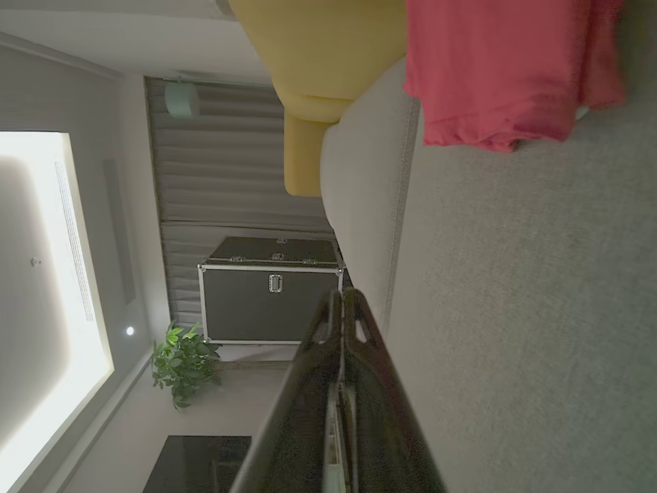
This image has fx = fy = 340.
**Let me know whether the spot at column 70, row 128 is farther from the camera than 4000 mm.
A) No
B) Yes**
A

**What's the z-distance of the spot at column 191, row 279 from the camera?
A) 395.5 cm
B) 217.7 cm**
A

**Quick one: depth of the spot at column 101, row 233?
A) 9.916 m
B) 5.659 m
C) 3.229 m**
C

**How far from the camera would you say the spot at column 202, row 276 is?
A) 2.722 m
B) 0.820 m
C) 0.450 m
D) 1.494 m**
A

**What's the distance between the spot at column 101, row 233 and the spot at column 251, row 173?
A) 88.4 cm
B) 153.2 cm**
B

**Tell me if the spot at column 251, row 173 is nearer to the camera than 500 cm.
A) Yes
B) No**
A

